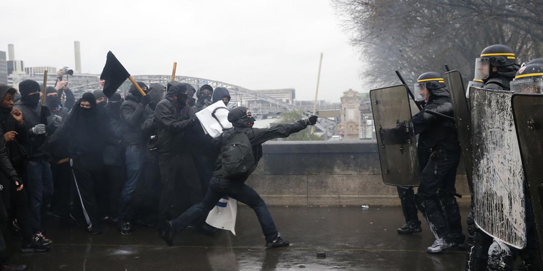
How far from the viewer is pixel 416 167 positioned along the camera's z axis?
530 cm

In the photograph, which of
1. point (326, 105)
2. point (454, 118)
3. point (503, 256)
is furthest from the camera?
point (326, 105)

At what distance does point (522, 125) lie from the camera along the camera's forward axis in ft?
8.66

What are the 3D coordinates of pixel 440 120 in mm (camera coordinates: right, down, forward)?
(1662, -149, 5098)

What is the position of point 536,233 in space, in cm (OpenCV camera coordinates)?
(142, 52, 277)

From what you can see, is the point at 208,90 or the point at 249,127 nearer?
the point at 249,127

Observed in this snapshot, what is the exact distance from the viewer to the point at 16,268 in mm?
4770

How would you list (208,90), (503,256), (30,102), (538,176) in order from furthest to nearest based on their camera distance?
(208,90) > (30,102) > (503,256) > (538,176)

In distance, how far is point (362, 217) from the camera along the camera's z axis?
689cm

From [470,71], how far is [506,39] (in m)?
2.08

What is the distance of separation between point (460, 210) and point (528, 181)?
462 centimetres

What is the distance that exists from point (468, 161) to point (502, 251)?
1026mm

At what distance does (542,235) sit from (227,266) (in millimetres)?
2965

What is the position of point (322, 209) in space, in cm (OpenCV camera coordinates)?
(73, 107, 742)

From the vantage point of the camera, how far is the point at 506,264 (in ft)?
11.4

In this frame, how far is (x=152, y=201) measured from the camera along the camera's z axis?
6672 mm

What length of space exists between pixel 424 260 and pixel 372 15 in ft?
53.5

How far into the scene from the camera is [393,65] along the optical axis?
29672 mm

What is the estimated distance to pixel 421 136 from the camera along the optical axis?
216 inches

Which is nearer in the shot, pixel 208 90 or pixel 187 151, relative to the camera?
pixel 187 151

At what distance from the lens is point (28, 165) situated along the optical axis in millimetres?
5512

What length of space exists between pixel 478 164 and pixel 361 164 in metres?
3.87
